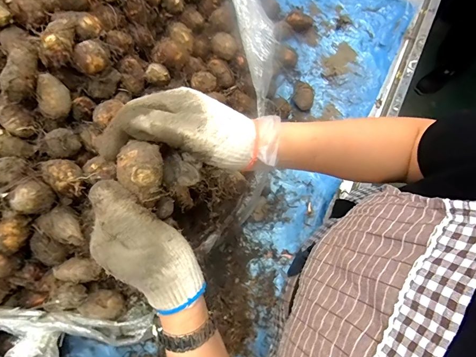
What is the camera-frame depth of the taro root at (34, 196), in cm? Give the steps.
Edge pixels: (7, 197), (55, 197)
True size across the view ≈ 5.5 cm
Size in the image = 55 - 7 = 48 px
Focal length ≈ 320 px
Depth = focal length * true size / size in the image = 320 * 5.5 / 48 = 36.7 cm
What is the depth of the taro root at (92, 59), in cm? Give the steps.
Edge pixels: (73, 57), (109, 57)
True size across the view ≈ 4.4 cm
Size in the image = 109 - 73 = 36 px
Depth = focal length * true size / size in the image = 320 * 4.4 / 36 = 39.1 cm
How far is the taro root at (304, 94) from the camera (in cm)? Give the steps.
Edge pixels: (303, 81), (303, 112)
True size across the view ≈ 6.0 cm
Size in the image = 112 - 81 = 31 px
Depth = focal length * true size / size in the image = 320 * 6.0 / 31 = 61.9 cm
